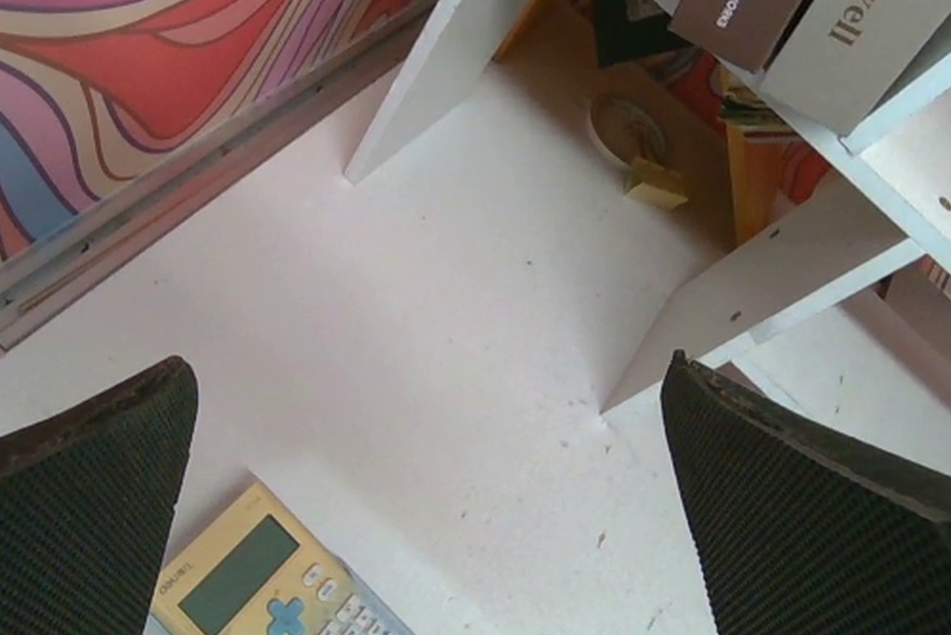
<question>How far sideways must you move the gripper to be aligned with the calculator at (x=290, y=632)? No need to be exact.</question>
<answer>7 cm to the left.</answer>
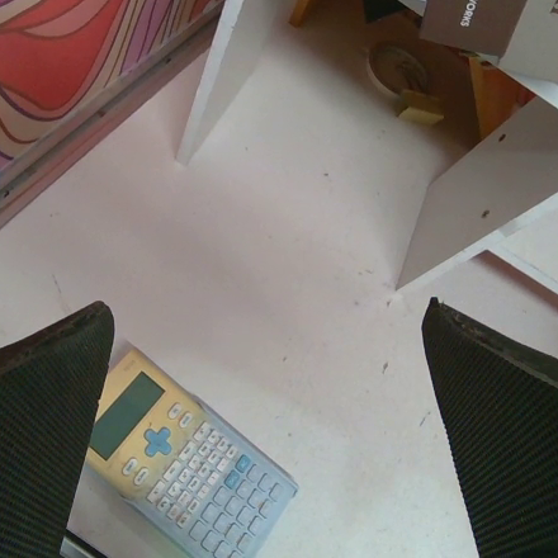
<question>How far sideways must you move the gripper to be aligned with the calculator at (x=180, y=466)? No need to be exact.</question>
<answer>6 cm to the left.</answer>
